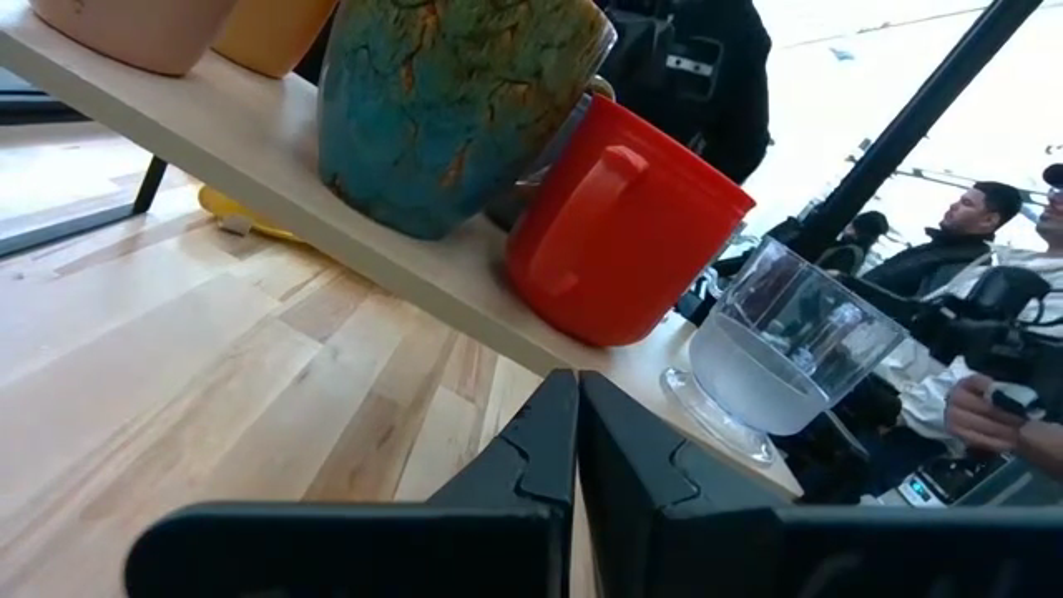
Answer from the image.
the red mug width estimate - 0.076m
